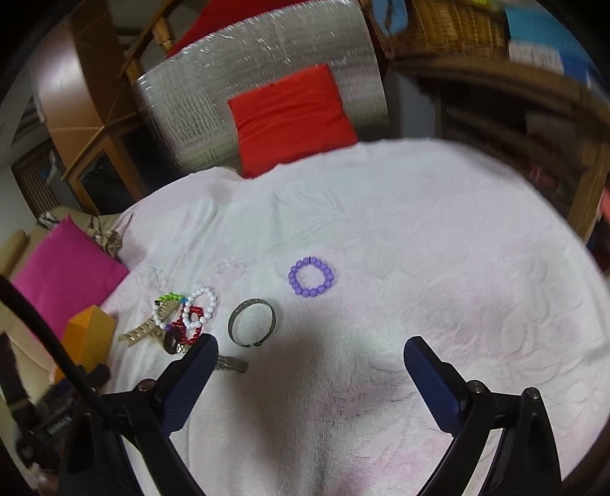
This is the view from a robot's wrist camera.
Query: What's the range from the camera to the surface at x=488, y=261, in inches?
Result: Around 8.8 in
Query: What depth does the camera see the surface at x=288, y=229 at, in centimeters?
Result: Around 36.7 cm
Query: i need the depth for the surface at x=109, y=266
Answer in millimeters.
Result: Around 482 mm
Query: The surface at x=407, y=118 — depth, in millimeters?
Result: Around 802 mm
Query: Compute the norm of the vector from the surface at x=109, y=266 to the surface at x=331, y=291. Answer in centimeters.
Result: Around 62.7 cm
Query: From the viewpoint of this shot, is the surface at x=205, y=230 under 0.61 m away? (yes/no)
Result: Yes
